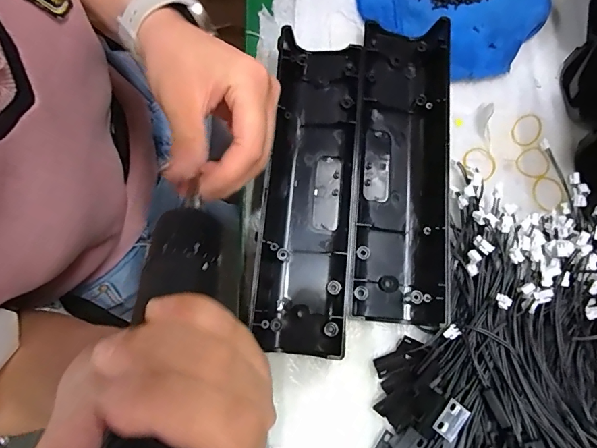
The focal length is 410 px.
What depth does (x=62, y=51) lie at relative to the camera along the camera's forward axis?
0.264 m

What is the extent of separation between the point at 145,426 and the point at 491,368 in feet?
0.778

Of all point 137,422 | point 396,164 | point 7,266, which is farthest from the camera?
point 396,164

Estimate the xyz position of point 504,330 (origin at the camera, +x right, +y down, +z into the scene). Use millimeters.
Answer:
(142, 73, 281)

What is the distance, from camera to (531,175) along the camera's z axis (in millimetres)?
354

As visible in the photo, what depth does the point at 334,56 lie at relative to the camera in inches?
13.77

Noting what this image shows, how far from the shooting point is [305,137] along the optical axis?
341 mm

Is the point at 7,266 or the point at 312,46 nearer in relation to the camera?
the point at 7,266

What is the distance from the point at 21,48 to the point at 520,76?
38.5cm

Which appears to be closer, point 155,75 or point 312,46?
point 155,75

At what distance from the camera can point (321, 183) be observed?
33.3 centimetres

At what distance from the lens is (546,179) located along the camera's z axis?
35.5cm

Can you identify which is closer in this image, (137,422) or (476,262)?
(137,422)

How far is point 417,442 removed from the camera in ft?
0.907

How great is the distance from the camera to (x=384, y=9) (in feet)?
1.209

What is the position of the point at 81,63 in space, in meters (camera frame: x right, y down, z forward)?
(-0.150, -0.112, 0.289)

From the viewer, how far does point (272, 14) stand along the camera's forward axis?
1.211ft

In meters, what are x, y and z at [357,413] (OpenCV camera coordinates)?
(0.043, 0.138, 0.305)

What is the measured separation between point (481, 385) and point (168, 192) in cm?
35.0

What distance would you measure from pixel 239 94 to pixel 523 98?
0.904 feet

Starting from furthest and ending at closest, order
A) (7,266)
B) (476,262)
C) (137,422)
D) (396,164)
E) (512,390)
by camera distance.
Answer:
(396,164)
(476,262)
(512,390)
(7,266)
(137,422)

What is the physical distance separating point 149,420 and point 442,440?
0.222 meters

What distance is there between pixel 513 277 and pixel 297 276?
6.18 inches
